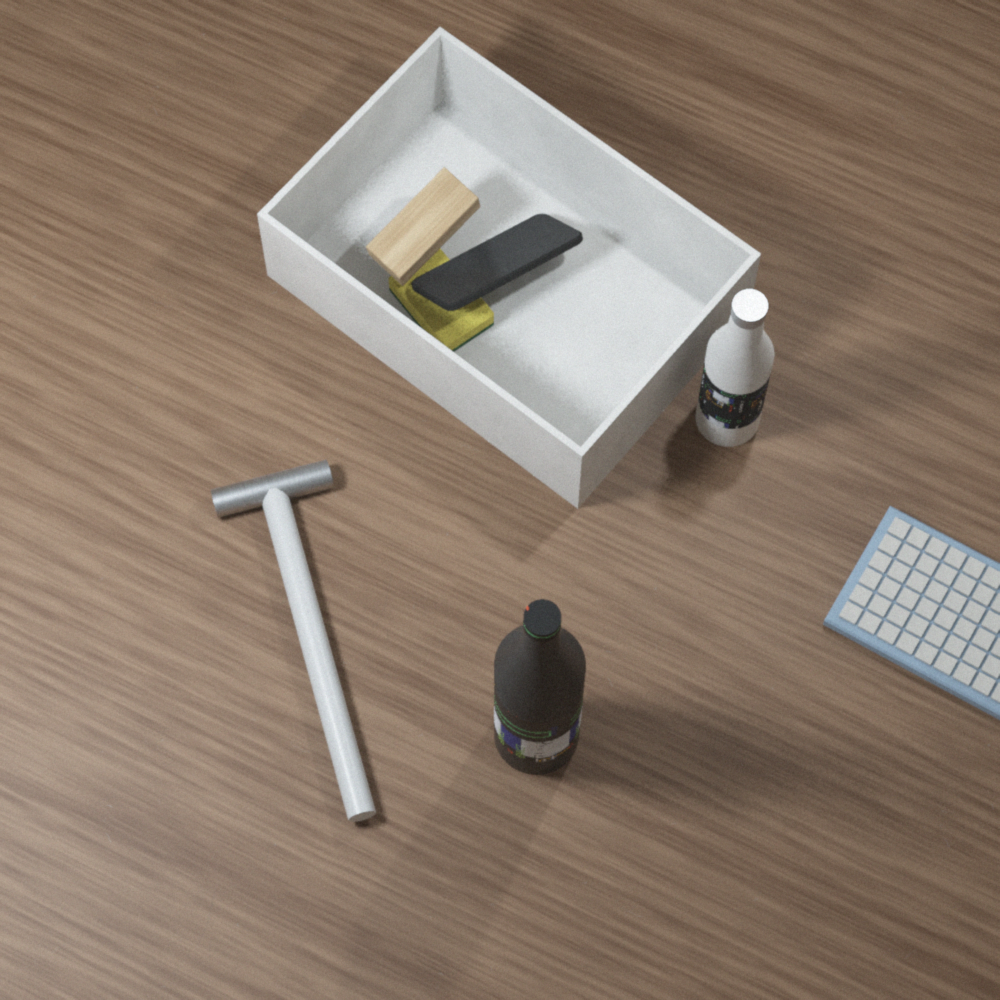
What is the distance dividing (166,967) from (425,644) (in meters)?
0.366

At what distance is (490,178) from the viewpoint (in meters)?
2.546

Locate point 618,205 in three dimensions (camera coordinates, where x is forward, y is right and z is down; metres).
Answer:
(2.492, 0.113, -0.280)

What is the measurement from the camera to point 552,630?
80.71 inches

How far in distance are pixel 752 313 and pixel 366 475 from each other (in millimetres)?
413

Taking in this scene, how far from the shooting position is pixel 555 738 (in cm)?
222.9

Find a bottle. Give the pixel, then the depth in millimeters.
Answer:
(538, 692), 2132 millimeters

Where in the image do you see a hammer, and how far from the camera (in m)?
(306, 614), 2.348 m

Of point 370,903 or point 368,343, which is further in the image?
point 368,343

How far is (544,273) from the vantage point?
2506 millimetres

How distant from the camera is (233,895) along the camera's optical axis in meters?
2.275

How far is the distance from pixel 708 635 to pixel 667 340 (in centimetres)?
29.6

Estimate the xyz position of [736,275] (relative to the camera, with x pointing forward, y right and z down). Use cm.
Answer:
(237.5, 21.4, -20.3)

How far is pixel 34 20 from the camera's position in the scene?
8.587 ft

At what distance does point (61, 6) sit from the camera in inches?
103.30

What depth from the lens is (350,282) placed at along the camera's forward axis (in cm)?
237.1

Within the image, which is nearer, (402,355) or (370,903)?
(370,903)

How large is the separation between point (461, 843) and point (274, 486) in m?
0.371

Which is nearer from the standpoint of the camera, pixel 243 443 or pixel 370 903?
pixel 370 903
